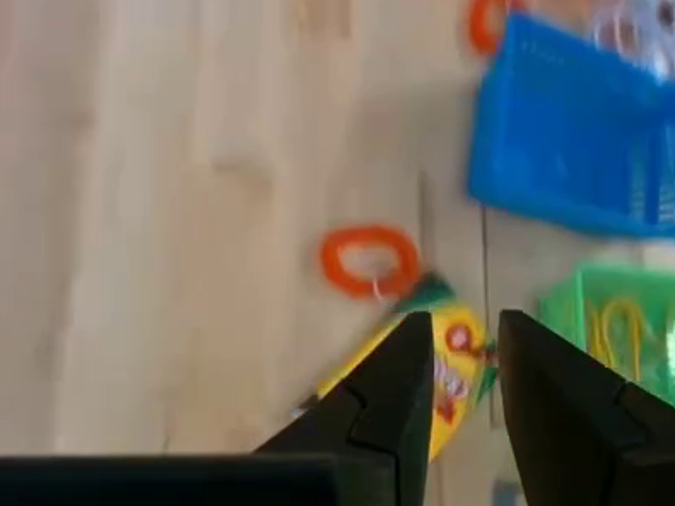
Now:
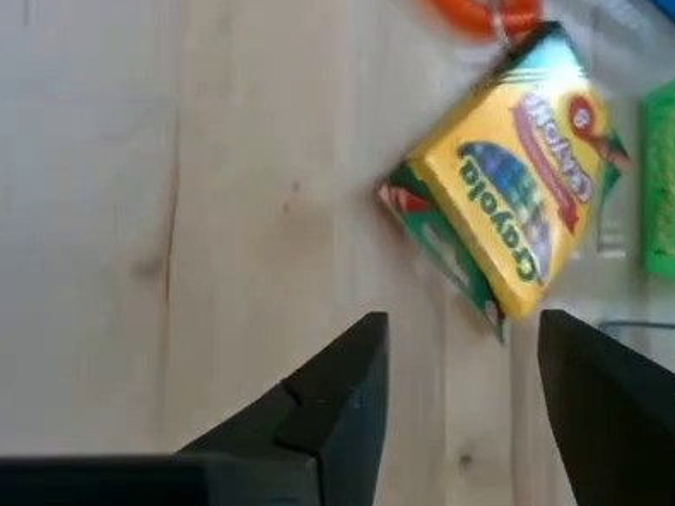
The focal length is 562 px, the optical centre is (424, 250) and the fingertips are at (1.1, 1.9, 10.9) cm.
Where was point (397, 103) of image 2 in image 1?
[307, 348]
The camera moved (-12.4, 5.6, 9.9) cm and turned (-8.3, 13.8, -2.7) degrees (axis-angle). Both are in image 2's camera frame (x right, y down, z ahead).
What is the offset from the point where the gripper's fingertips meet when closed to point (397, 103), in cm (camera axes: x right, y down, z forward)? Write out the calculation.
Match in image 1: (307, 348)
Lens distortion: small
Corrected for the turn = (307, 348) rotated by (8.3, -13.8, 2.7) degrees = (155, 261)
Parallax in x = 155 - 397 = -242 px
Pixels from centre = 155 - 424 = -269 px
Depth = (focal length * move right - pixels from centre * move ahead) / parallax = (562 * (-12.4) - (-269) * 9.9) / (-242) = (-6968.8 - (-2663.1)) / (-242) = -4305.7 / (-242) = 17.8 cm
Right of the camera = (x - centre x) * depth / focal length = (397 - 424) * 17.8 / 562 = -0.9 cm
Down from the camera = (y - centre y) * depth / focal length = (103 - 250) * 17.8 / 562 = -4.7 cm
Offset = (right, down, depth) - fingertips = (-0.9, -4.7, 17.8) - (1.1, 1.9, 10.9) = (-2.0, -6.6, 6.9) cm
Between the fingers? no
